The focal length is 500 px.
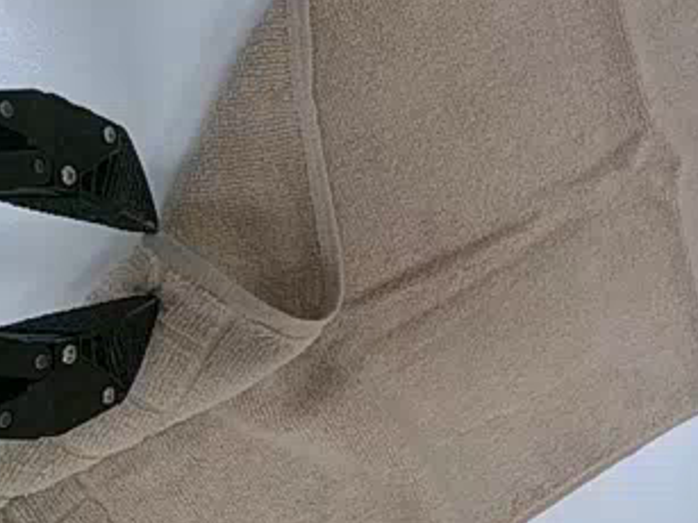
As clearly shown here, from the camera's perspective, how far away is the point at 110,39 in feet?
0.621

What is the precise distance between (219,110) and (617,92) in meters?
0.196

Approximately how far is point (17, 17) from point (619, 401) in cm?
35.8

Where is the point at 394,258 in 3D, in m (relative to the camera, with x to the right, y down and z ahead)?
(0.022, -0.002, 0.241)

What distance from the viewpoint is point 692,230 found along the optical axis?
0.937ft

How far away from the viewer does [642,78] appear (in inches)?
10.03

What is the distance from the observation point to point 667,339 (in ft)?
0.984

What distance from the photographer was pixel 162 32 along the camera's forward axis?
0.194 meters

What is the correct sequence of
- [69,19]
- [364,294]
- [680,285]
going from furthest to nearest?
[680,285] → [364,294] → [69,19]

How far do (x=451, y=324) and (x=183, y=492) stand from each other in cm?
15.9

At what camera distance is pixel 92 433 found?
0.660 feet

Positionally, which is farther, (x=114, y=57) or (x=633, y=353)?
(x=633, y=353)

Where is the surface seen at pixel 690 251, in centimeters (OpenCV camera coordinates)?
(19.4, -0.6, 28.9)

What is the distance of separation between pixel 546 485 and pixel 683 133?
21.4 centimetres

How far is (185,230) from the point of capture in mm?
212

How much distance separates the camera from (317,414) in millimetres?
250

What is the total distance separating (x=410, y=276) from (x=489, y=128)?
8.0cm

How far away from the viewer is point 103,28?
18.8cm

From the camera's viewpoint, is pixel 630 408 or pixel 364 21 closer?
pixel 364 21

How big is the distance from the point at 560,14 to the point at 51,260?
0.835ft

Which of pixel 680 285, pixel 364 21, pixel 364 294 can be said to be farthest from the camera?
pixel 680 285

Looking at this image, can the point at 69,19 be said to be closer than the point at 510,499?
Yes

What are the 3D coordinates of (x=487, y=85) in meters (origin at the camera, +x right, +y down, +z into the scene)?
(0.064, -0.082, 0.233)
